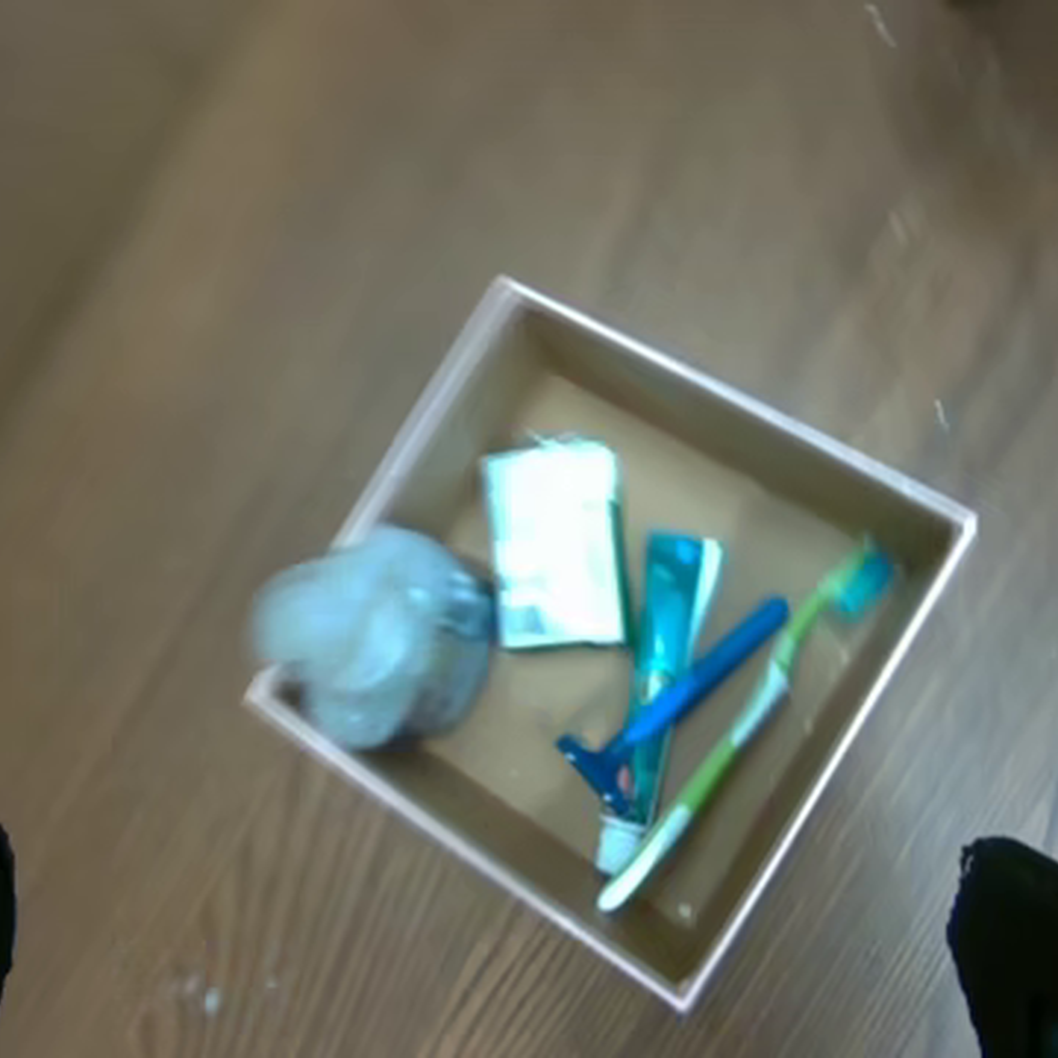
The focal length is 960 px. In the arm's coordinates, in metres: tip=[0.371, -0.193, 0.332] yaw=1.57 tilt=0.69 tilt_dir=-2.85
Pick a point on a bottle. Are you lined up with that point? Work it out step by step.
Bottle: pixel (374, 618)
Going straight down, the gripper lands at: (667, 762)
Error right in the image ≈ -0.088 m
Error up in the image ≈ 0.049 m
Image right, in the arm's axes = (cos(yaw), sin(yaw)) = (cos(1.57), sin(1.57)) = (0.001, 1.000)
Image up, in the arm's axes = (-sin(yaw), cos(yaw)) = (-1.000, 0.001)
Move = error right × image right + error up × image up = -0.088 × (0.001, 1.000) + 0.049 × (-1.000, 0.001) = (-0.049, -0.088) m
Goal = tip + move = (0.371, -0.193) + (-0.049, -0.088) = (0.322, -0.281) m
Length of the move = √((-0.049)² + (-0.088)²) = 0.101 m
Lined up (within 0.02 m)? 0.101 ≥ 0.02, so no
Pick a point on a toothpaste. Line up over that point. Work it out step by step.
Toothpaste: pixel (680, 556)
Going straight down, the gripper lands at: (667, 762)
Error right in the image ≈ 0.008 m
Error up in the image ≈ 0.089 m
Image right, in the arm's axes = (cos(yaw), sin(yaw)) = (cos(1.57), sin(1.57)) = (0.001, 1.000)
Image up, in the arm's axes = (-sin(yaw), cos(yaw)) = (-1.000, 0.001)
Move = error right × image right + error up × image up = 0.008 × (0.001, 1.000) + 0.089 × (-1.000, 0.001) = (-0.089, 0.008) m
Goal = tip + move = (0.371, -0.193) + (-0.089, 0.008) = (0.282, -0.185) m
Length of the move = √((-0.089)² + 0.008²) = 0.089 m
Lined up before moving (within 0.02 m)? 0.089 ≥ 0.02, so no
